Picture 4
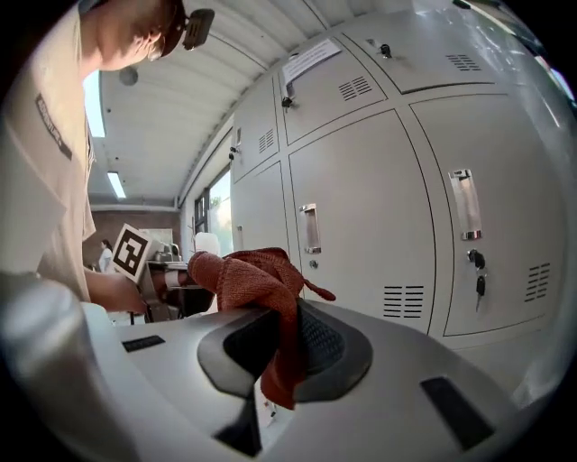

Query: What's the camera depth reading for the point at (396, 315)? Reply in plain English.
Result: About 18.1 cm from the camera.
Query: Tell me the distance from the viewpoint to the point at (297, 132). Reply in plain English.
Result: It's roughly 31.2 cm from the lens.
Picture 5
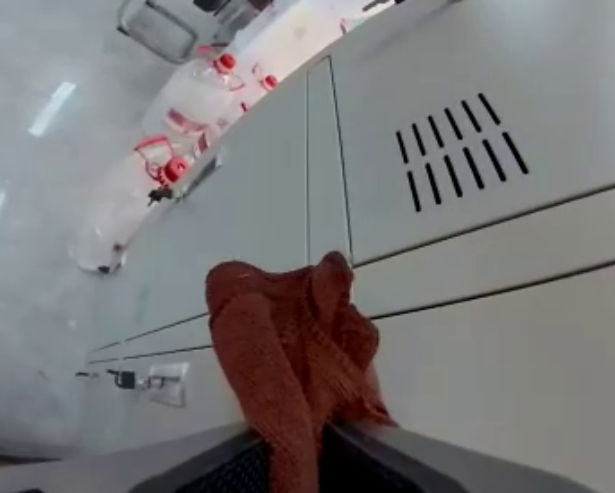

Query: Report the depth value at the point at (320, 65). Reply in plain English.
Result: About 28.4 cm from the camera.
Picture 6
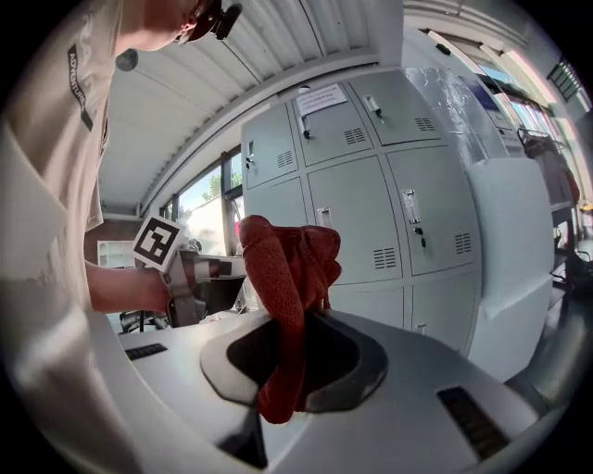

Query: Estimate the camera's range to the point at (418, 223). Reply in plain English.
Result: Its depth is about 36.4 cm.
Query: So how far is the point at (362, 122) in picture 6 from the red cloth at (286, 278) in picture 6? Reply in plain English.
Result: 62.7 cm or so.
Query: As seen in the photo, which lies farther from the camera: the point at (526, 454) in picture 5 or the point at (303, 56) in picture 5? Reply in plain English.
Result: The point at (303, 56) in picture 5 is more distant.
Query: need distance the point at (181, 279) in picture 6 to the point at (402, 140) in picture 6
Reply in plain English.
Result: My estimate is 69.6 cm.
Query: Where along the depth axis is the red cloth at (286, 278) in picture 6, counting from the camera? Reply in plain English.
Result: About 9.5 cm from the camera.
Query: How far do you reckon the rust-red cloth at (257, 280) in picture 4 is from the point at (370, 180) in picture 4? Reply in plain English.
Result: Roughly 24.1 cm in a straight line.
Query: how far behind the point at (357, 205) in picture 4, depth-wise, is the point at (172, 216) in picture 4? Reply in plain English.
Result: That's about 331.0 cm.
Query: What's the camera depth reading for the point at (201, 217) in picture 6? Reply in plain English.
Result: Maybe 201.6 cm.
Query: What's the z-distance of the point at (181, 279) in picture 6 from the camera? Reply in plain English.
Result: About 14.6 cm.
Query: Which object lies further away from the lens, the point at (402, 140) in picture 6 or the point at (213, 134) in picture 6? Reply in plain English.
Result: The point at (213, 134) in picture 6 is farther.
